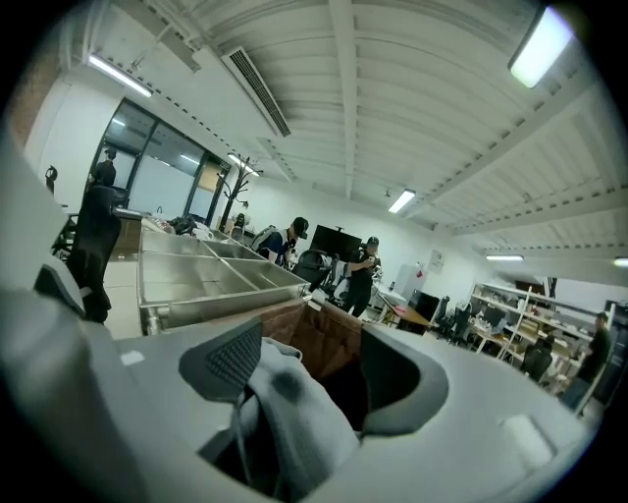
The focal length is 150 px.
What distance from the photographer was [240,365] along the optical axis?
68mm
